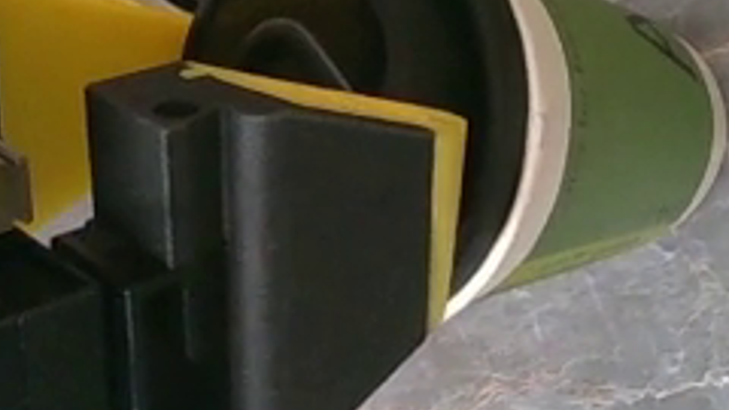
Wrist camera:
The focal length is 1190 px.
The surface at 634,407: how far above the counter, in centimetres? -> 0.0 centimetres
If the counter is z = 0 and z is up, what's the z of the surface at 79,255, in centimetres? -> 19.8 centimetres
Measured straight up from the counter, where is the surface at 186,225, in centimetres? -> 19.1 centimetres
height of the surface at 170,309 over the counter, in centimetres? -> 19.0 centimetres
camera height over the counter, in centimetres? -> 28.4 centimetres
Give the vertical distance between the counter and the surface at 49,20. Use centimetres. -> 16.4 centimetres
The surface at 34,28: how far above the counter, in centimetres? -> 16.7 centimetres
